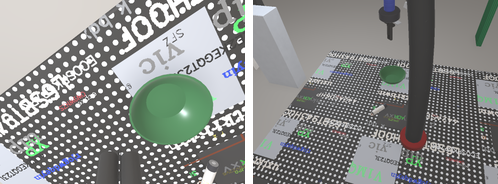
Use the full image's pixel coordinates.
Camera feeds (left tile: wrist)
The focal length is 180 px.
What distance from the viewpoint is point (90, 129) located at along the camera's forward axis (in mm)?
316

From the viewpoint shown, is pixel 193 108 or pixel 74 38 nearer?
pixel 74 38

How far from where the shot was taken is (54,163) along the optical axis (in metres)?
0.353

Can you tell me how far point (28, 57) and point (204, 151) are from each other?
1.202 metres

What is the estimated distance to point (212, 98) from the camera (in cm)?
28.4

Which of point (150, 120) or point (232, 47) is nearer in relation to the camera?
point (232, 47)

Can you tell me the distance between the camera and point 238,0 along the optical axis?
0.737ft

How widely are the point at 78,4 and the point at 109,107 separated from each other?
954 millimetres

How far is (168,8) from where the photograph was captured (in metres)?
0.230

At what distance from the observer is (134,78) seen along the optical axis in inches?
10.74

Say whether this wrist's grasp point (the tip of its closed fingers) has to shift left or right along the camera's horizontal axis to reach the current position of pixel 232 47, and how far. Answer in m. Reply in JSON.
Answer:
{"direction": "right", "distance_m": 0.153}

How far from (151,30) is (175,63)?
5.9 centimetres

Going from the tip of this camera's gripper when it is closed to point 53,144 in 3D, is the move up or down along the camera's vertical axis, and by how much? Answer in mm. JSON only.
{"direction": "down", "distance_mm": 52}

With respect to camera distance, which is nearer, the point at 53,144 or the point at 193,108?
the point at 193,108

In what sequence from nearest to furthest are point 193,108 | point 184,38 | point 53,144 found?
point 184,38 < point 193,108 < point 53,144

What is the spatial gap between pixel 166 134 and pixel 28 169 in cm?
28.0

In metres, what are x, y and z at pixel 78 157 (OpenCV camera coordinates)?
(-0.083, 0.125, 0.345)

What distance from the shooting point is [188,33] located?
243 millimetres

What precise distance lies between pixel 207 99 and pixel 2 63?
1.345m

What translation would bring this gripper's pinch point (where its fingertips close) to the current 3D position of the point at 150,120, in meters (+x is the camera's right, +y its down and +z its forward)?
(0.048, 0.001, 0.167)

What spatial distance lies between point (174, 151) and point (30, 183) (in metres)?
0.304

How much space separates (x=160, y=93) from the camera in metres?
0.278

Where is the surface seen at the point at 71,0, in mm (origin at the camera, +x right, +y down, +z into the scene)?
(-293, -523, 1045)

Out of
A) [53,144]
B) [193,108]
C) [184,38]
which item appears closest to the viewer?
[184,38]

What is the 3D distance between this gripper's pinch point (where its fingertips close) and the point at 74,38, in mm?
183

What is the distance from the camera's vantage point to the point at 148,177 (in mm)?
365

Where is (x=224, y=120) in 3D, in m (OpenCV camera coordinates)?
(0.169, 0.047, 0.302)
